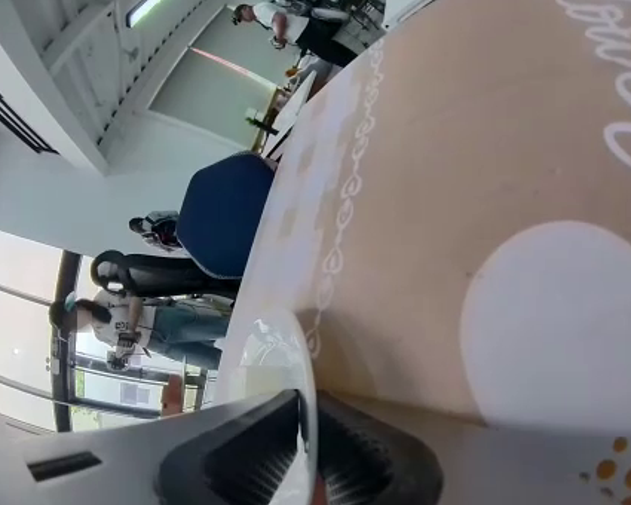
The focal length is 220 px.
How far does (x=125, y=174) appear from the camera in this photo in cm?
256.6

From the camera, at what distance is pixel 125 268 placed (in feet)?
2.294

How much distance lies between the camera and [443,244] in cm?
7.7

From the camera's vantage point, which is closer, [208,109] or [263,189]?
[263,189]

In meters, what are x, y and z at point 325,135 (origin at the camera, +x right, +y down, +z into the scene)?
(0.010, -0.108, 0.198)

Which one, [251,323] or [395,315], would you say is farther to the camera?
[251,323]

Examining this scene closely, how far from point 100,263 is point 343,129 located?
40.53 inches

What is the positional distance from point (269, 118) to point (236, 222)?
2898 millimetres

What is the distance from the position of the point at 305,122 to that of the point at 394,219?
21.8 centimetres

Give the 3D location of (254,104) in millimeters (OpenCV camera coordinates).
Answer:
(-1045, -2652, 3600)

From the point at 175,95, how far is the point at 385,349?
450.2cm

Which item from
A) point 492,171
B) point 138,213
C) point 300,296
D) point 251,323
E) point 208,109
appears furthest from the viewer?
point 208,109

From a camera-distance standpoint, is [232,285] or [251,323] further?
[232,285]

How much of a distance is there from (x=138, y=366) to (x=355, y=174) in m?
4.157

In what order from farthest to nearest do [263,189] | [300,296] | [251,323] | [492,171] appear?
[263,189] → [251,323] → [300,296] → [492,171]

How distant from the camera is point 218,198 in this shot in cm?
75.1

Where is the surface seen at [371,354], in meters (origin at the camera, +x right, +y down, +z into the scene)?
(0.024, 0.042, 0.087)

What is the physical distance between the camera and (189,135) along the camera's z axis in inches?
119.56

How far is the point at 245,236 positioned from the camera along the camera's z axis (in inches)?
30.43

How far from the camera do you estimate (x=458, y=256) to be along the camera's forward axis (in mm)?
70

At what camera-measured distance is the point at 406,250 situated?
0.090 metres

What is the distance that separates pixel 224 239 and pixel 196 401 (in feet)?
12.579

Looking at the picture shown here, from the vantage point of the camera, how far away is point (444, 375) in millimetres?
60
